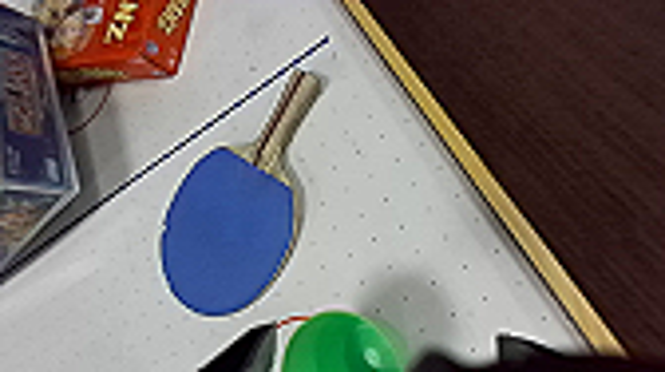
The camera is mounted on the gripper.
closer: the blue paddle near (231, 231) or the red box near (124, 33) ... the blue paddle
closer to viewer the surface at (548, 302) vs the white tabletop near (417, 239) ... the surface at (548, 302)
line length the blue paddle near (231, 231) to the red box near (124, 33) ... 24.5 centimetres
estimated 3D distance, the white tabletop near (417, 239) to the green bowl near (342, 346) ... 8.8 centimetres
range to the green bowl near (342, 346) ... 24.1 centimetres
